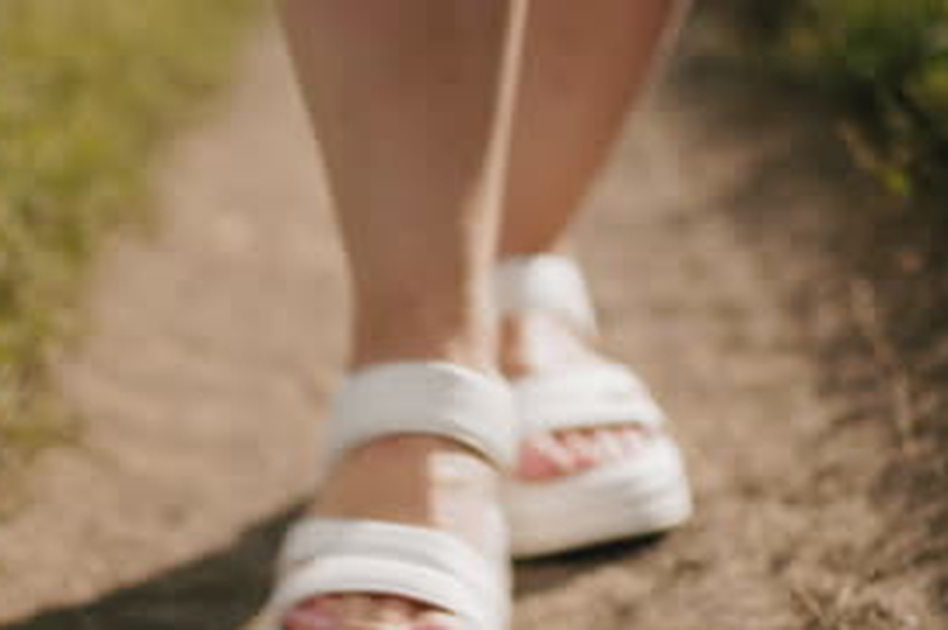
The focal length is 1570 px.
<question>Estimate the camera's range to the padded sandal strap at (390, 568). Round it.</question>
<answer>Roughly 59 cm.</answer>
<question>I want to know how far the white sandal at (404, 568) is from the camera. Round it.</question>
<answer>59 cm from the camera.</answer>
